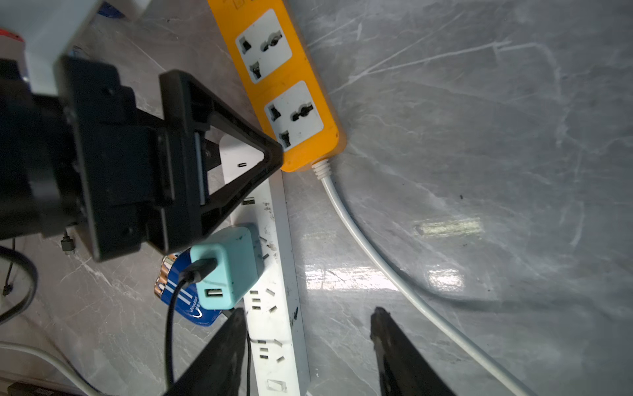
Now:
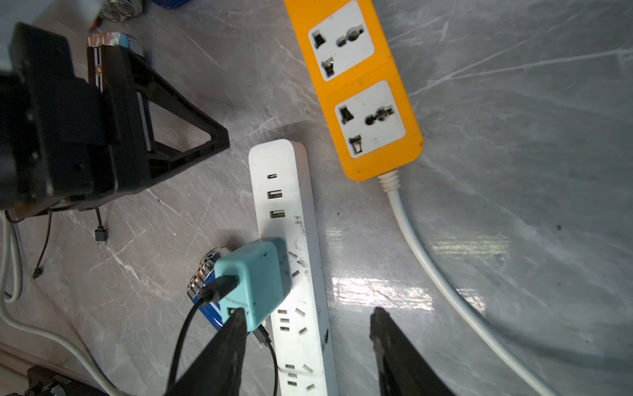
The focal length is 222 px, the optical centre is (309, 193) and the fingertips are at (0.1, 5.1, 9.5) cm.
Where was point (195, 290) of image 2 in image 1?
[162, 289]
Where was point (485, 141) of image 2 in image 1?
[399, 127]
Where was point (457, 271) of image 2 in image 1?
[387, 243]
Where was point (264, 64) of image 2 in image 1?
[207, 68]
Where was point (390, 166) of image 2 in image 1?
[315, 157]
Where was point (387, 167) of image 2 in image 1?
[312, 157]
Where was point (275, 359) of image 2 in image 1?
[248, 336]
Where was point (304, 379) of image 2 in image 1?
[275, 352]
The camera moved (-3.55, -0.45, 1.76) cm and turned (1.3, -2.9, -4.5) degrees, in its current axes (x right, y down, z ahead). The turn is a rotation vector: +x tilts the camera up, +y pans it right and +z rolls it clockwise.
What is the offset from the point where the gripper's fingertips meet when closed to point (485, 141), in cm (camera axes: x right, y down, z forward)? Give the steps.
Same point in image 1: (399, 127)
Lens distortion: small
With the camera's turn undone = (399, 127) rotated by (-1.3, 2.9, 4.5) degrees = (417, 139)
Disparity in x = 417 − 485 = -68 px
Pixels from centre = 417 − 309 = 108 px
Depth = (focal length × move right − pixels from centre × move ahead) / disparity = (222 × (-3.55) − 108 × 1.76) / (-68) = (-788.1 − 190.08) / (-68) = -978.18 / (-68) = 14.4 cm
Right of the camera ≈ 11.5 cm
Down from the camera ≈ -3.2 cm
Offset = (right, down, depth) − fingertips = (11.5, -3.2, 14.4) − (0.1, 5.1, 9.5) = (11.4, -8.3, 4.9) cm
Would the fingertips close on that exact spot? no
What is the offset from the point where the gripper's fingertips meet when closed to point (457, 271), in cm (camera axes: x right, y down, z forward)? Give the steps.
Same point in image 1: (387, 243)
Lens distortion: small
With the camera's turn undone = (387, 243) rotated by (-1.3, 2.9, 4.5) degrees = (396, 256)
Disparity in x = 396 − 457 = -61 px
Pixels from centre = 396 − 309 = 87 px
Depth = (focal length × move right − pixels from centre × move ahead) / disparity = (222 × (-3.55) − 87 × 1.76) / (-61) = (-788.1 − 153.12) / (-61) = -941.22 / (-61) = 15.4 cm
Right of the camera ≈ 10.3 cm
Down from the camera ≈ 5.1 cm
Offset = (right, down, depth) − fingertips = (10.3, 5.1, 15.4) − (0.1, 5.1, 9.5) = (10.2, 0.0, 5.9) cm
Would the fingertips close on that exact spot? no
